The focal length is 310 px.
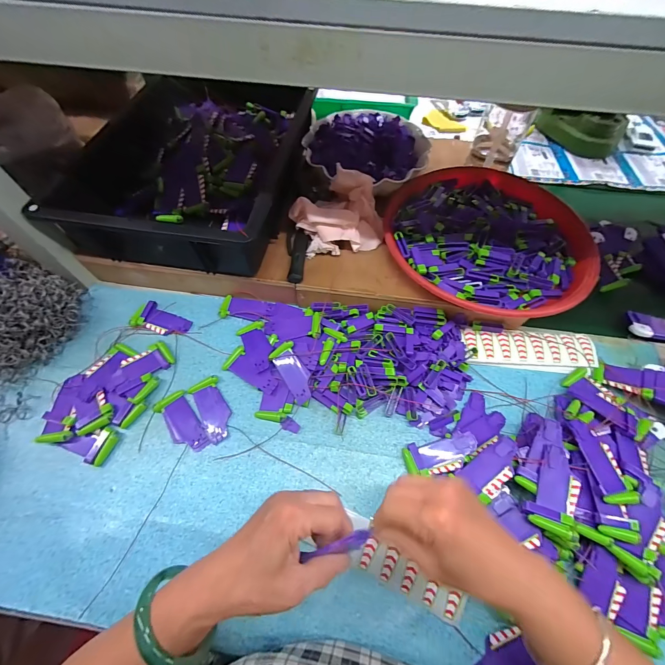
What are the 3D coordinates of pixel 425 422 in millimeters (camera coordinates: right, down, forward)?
(127, 123, 422)

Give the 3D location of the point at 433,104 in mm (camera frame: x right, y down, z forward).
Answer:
(277, -626, 845)

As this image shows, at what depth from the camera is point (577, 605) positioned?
22.8 centimetres

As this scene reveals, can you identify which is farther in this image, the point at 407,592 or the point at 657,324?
the point at 657,324

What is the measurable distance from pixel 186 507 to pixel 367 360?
0.296 meters

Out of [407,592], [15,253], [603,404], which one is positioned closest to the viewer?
[407,592]

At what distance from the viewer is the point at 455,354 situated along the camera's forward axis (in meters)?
0.449

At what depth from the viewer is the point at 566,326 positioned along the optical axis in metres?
0.524

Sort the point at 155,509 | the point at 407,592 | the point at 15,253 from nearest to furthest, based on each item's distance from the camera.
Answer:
the point at 407,592, the point at 155,509, the point at 15,253

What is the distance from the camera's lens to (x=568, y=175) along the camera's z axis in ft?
2.326

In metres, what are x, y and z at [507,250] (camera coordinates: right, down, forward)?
(0.260, -0.122, 0.459)

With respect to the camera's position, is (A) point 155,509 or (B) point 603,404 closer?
(A) point 155,509

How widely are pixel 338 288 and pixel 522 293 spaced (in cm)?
26.6

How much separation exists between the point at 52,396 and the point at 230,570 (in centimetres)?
38.5

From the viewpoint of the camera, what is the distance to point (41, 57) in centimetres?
34.4

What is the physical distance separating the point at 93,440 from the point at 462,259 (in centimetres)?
56.5

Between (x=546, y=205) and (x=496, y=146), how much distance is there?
0.151 m

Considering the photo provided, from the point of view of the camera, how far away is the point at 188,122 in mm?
571

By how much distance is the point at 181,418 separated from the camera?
1.378ft

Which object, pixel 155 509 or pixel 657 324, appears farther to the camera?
pixel 657 324

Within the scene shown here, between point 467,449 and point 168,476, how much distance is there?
0.376 m

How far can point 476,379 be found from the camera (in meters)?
0.456

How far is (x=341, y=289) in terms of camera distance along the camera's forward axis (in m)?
0.460
